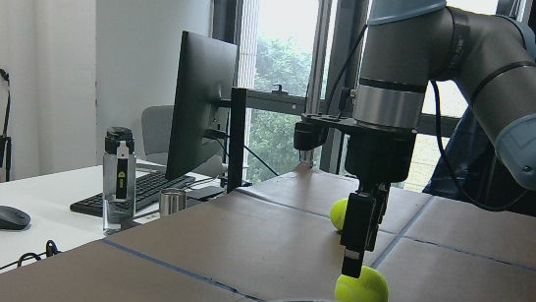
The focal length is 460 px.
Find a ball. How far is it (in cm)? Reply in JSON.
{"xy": [367, 290], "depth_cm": 56.1}
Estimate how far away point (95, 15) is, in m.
2.078
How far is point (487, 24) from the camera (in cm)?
45.2
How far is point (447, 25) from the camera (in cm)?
43.0
